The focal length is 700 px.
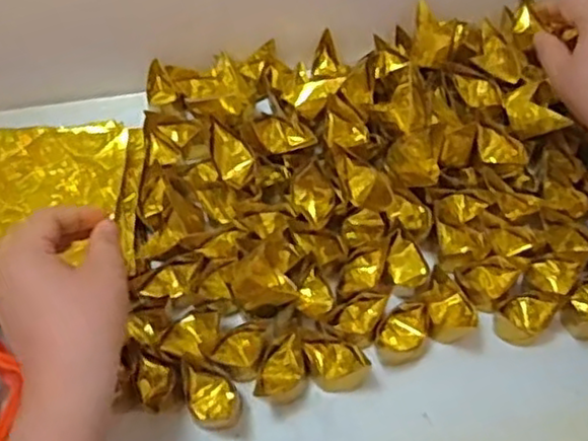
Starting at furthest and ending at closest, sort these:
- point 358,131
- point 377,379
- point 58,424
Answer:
point 358,131, point 377,379, point 58,424

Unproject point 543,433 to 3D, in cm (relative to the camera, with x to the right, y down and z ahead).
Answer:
(17.8, 15.2, 48.9)

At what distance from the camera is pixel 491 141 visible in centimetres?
56.0

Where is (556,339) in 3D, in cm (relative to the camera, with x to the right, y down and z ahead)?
(19.9, 9.0, 52.0)

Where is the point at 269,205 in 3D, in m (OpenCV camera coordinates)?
(-0.020, -0.012, 0.576)

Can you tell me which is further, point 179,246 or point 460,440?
point 179,246

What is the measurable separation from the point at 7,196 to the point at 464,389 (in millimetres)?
381

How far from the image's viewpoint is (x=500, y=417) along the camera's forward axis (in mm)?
495

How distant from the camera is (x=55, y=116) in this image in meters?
0.65

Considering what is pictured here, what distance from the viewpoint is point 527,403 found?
1.636 feet

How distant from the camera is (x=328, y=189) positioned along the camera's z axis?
552 mm

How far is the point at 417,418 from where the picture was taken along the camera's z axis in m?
0.50

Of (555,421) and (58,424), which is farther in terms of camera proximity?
(555,421)

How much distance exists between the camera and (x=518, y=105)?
21.91 inches

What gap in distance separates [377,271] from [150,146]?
0.22 m

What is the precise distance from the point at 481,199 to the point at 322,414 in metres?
0.21

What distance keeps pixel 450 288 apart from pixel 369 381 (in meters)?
0.09

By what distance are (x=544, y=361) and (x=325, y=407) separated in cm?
16.7

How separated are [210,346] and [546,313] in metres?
0.25

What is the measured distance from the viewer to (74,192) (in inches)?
22.33

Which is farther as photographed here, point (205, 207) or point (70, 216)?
point (205, 207)

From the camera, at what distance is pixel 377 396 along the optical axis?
510 millimetres

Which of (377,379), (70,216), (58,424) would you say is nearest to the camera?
(58,424)
